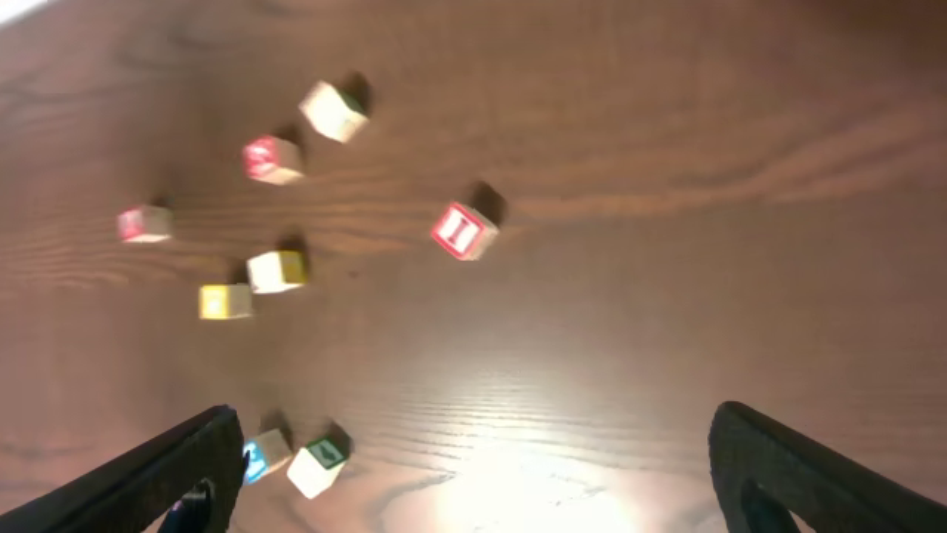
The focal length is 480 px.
Q: how much to nudge the hand left or right for the red-marked cube at (271, 154)
Use m. A rough figure will do.
A: Roughly 0.17 metres to the left.
Q: Along the approach vector, what's the offset from the TCP to the plain pale block at (277, 274) in m? A rough figure will do.
A: 0.29 metres from the fingertips.
Q: Tell me the sideways offset of the plain pale block at (277, 274) relative to the end effector. Use m. A rough figure will do.
A: That's 0.16 metres to the left.
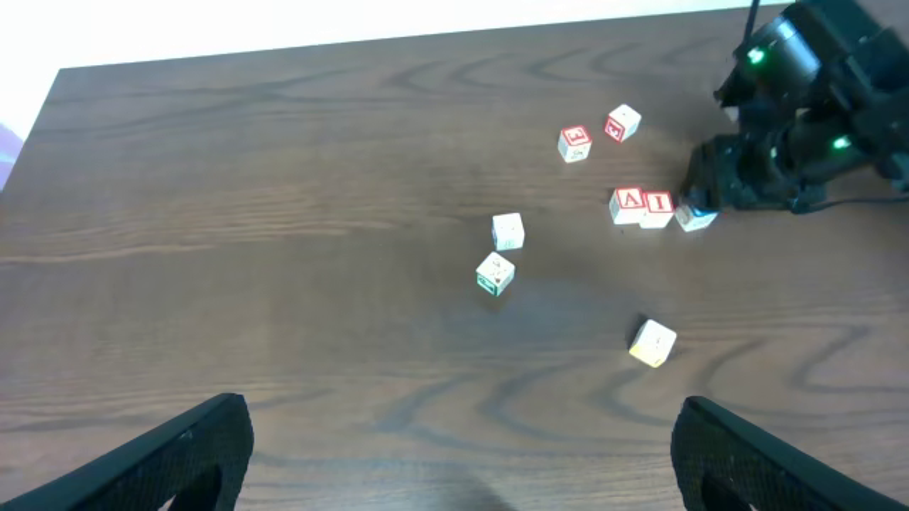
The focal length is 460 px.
Q: how much to nudge the hand left or right for the plain pale block at (493, 270)
Use m. A rough figure will do.
A: Roughly 0.04 metres to the right.
Q: Along the approach vector, what's the offset from the TCP to the plain pale block at (493, 270) in m? A rough figure will do.
A: 0.36 metres from the fingertips.
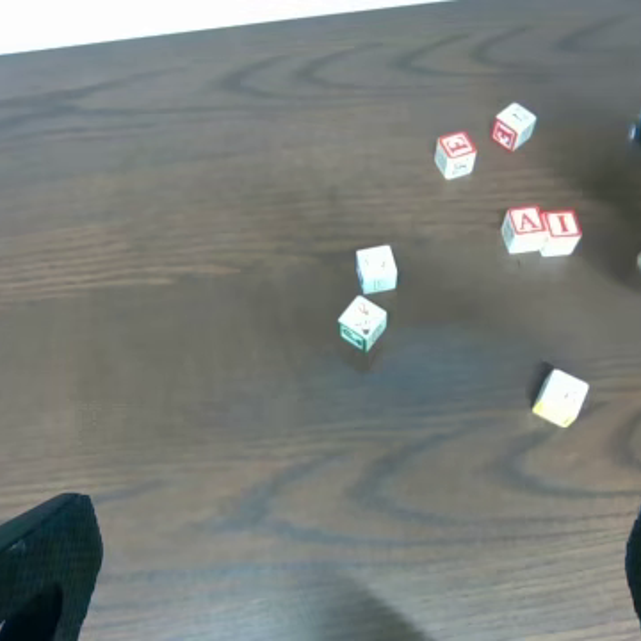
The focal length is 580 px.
Q: how much to nudge the hand left or right for the plain pale block at (561, 394)
Use m. A rough figure will do.
A: Roughly 0.16 metres to the right.
Q: Along the approach vector, what's the offset from the TCP to the plain pale block at (561, 394) in m? A rough figure will do.
A: 0.31 metres from the fingertips.
